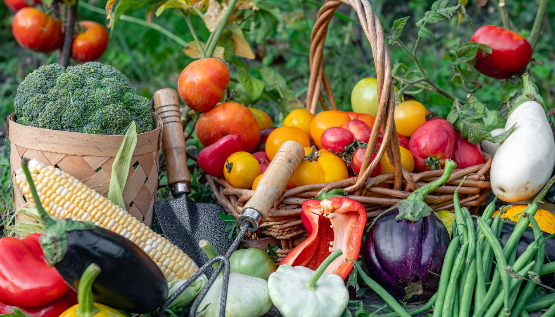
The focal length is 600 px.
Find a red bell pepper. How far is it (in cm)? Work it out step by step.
Pixel: (330, 233)
Edge pixels: (307, 267), (353, 200)
Size in pixels = √((353 − 307)² + (267 − 200)²) = 81 px
Real size ≈ 9.4 cm
Distance from the camera = focal length × real size ÷ size in pixels = 600 × 9.4 ÷ 81 = 69.6 cm
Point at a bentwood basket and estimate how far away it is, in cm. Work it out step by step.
Pixel: (91, 161)
Edge pixels: (10, 142), (157, 176)
Size in pixels = √((157 − 10)² + (176 − 142)²) = 151 px
Real size ≈ 17.8 cm
Distance from the camera = focal length × real size ÷ size in pixels = 600 × 17.8 ÷ 151 = 70.7 cm
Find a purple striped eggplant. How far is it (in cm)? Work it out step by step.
Pixel: (408, 244)
Edge pixels: (395, 297), (446, 160)
Size in pixels = √((446 − 395)² + (297 − 160)²) = 146 px
Real size ≈ 16.3 cm
Distance from the camera = focal length × real size ÷ size in pixels = 600 × 16.3 ÷ 146 = 67.0 cm
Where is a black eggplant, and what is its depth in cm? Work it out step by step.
Pixel: (106, 252)
Edge pixels: (22, 164), (162, 304)
Size in pixels = √((162 − 22)² + (304 − 164)²) = 198 px
Real size ≈ 18.6 cm
Distance from the camera = focal length × real size ÷ size in pixels = 600 × 18.6 ÷ 198 = 56.4 cm
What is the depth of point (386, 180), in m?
0.74
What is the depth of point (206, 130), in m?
0.87
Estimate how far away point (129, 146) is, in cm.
70.4
